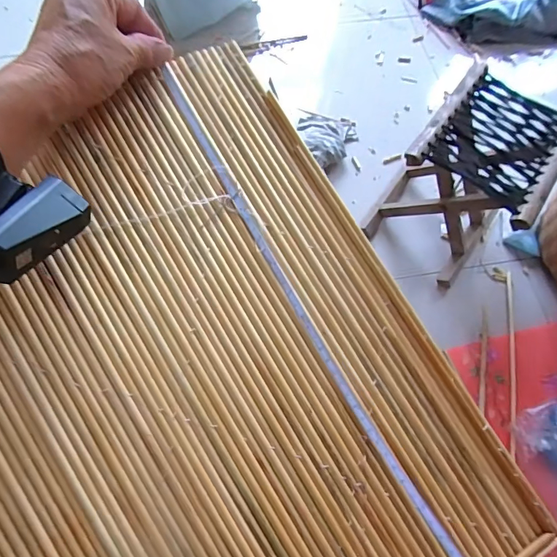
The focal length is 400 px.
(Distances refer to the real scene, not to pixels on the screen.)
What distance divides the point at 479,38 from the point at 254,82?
1.070m

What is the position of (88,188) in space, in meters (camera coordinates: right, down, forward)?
(-0.147, -0.068, 0.297)

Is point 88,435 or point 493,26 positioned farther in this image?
point 493,26

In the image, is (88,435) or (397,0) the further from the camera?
(397,0)

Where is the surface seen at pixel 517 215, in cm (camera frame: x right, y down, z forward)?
(37.6, -9.6, 69.9)

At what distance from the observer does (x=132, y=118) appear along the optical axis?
1.075ft

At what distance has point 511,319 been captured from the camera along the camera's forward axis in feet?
2.854

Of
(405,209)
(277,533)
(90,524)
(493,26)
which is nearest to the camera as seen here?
(90,524)

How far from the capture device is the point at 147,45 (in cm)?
31.7

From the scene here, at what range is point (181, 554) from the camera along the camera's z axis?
253 millimetres

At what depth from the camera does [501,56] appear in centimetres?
119.0

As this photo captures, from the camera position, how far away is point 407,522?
29.3cm

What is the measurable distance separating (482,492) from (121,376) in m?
0.287

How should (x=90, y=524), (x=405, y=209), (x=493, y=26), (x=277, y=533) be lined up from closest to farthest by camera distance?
1. (x=90, y=524)
2. (x=277, y=533)
3. (x=405, y=209)
4. (x=493, y=26)

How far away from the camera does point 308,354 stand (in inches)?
12.24

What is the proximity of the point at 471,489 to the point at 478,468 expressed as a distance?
17 mm

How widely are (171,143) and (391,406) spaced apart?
0.276m

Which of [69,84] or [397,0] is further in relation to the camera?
[397,0]

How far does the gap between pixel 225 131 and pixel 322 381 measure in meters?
0.223

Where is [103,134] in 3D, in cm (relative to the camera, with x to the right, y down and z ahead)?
(-14.1, -11.4, 31.5)

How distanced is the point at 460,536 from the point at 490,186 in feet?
1.971

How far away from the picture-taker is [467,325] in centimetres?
87.1

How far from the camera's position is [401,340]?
331 mm
